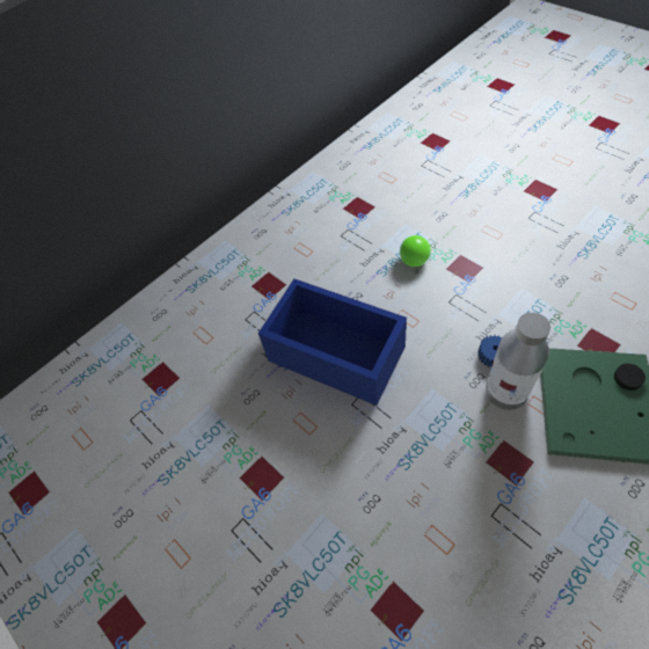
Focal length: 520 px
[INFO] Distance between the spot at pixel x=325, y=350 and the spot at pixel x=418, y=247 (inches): 7.4
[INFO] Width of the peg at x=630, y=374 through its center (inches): 1.2
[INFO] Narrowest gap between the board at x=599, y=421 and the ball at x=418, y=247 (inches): 7.3
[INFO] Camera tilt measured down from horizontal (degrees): 56
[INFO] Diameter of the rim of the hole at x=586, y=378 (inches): 1.2
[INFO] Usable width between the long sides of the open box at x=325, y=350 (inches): 2.9
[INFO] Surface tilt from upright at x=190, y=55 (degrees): 0
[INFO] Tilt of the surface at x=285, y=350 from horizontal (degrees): 89
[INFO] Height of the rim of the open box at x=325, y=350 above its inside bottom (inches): 2.3
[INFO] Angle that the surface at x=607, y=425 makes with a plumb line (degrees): 90
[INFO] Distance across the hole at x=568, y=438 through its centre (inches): 0.5
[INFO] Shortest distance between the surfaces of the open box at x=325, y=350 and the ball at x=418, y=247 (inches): 4.5
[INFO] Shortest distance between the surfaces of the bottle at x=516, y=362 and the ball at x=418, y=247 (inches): 7.0
